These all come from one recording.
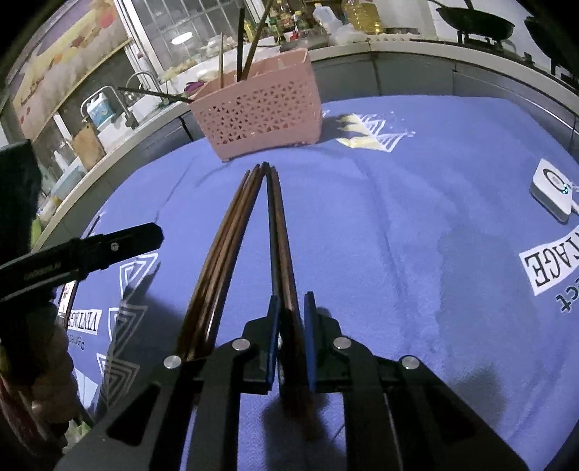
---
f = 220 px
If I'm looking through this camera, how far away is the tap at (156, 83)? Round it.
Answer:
around 70 cm
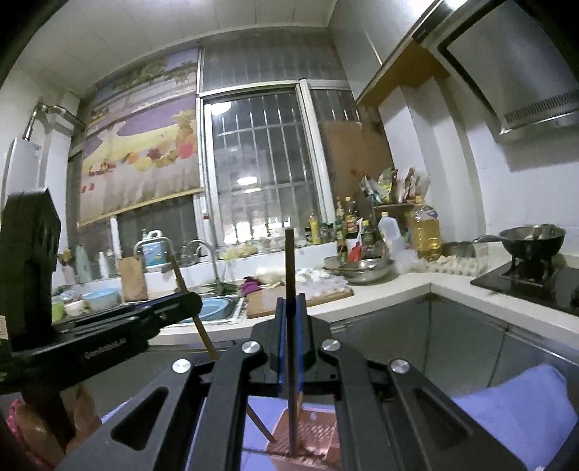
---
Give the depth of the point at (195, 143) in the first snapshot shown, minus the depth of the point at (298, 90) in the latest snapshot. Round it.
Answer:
-82 cm
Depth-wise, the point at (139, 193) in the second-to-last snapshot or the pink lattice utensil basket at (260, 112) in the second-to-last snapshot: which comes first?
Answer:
the pink lattice utensil basket at (260, 112) in the second-to-last snapshot
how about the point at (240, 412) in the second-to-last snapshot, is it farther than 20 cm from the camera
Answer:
nope
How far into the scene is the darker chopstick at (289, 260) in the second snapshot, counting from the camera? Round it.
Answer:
around 11 cm
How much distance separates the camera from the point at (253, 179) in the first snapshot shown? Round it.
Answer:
around 23 cm
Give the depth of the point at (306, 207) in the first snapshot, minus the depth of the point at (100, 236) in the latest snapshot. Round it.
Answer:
-94 cm
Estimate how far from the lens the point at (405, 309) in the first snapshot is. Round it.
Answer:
around 11 cm
